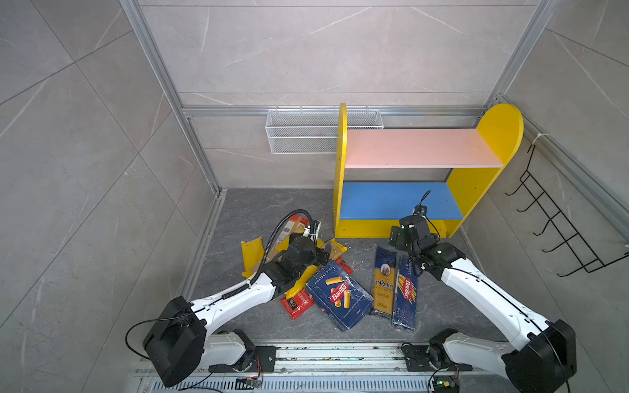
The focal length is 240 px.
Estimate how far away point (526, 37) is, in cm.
74.5
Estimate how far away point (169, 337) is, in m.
0.440
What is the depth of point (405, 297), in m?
0.842
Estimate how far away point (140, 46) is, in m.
0.746
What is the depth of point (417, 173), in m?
1.197
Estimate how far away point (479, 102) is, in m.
0.927
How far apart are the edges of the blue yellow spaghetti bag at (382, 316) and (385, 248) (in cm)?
26.7
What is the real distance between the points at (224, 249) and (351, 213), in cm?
55.4
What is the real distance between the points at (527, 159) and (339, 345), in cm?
85.0
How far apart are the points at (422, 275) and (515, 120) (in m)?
0.595
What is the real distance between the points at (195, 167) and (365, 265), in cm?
86.2
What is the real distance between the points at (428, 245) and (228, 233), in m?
0.818
